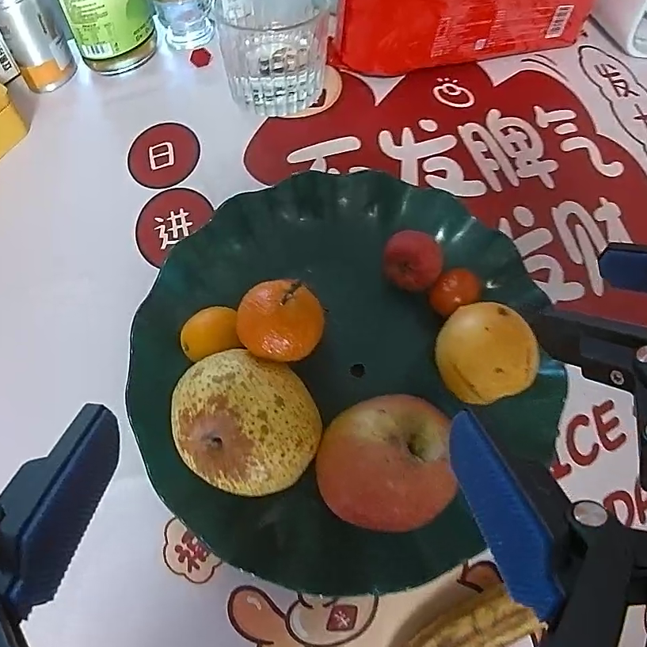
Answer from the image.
What's the minimum gripper opening that fits around the red fruit located at x=410, y=256? Roughly is fine.
About 3 centimetres.

Estimate how far the red fruit located at x=410, y=256 lies from the cherry tomato located at x=459, y=287 in the physical scene. Roughly is fine.
About 3 centimetres.

Which has more distance from the camera: the yellow fruit located at x=485, y=345 or the cherry tomato located at x=459, y=287?
The cherry tomato.

How far away does the dark green wavy plate sit from the point where this was shot? Roughly is fine.
About 30 centimetres.

